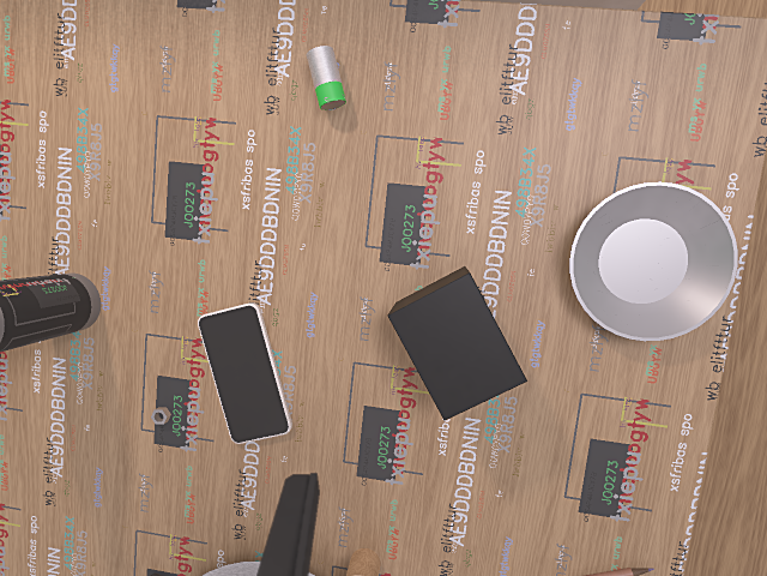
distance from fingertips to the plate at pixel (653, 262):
41.5 centimetres
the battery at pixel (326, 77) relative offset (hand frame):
Left 9.0 centimetres / up 3.4 centimetres / forward 41.4 centimetres
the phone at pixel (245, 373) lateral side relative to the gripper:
Left
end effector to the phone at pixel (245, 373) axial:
32.6 centimetres
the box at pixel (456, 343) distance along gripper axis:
25.7 centimetres
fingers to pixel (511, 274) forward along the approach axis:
34.9 centimetres
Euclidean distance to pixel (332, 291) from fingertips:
40.3 centimetres
